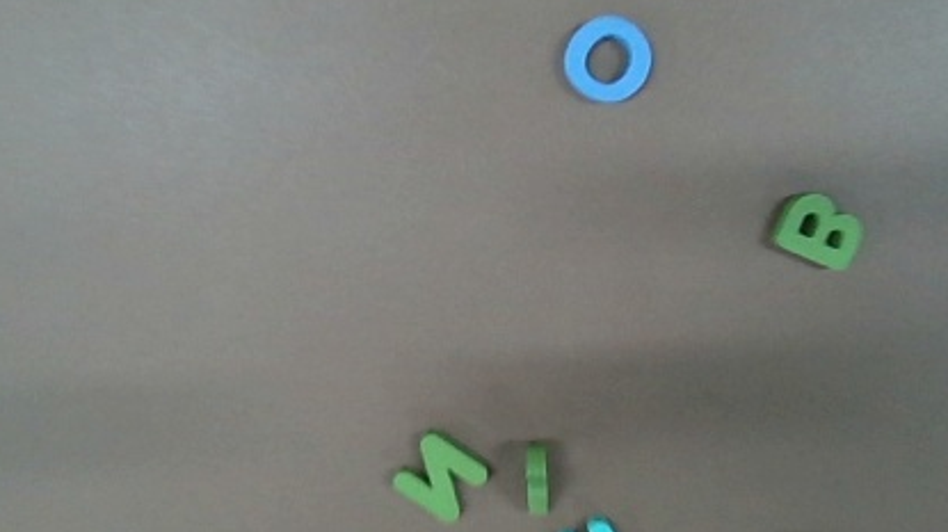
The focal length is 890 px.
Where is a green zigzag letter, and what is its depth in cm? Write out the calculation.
Pixel: (446, 460)
Edges: (421, 506), (462, 448)
Span in pixels = sqrt((462 - 421)^2 + (506 - 448)^2) = 71 px
Physical span ≈ 3.1 cm
Distance from the camera = focal length * physical span / span in pixels = 890 * 3.1 / 71 = 38.9 cm
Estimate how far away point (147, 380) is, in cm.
37.6
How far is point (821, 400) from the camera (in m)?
0.370
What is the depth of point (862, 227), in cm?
35.9
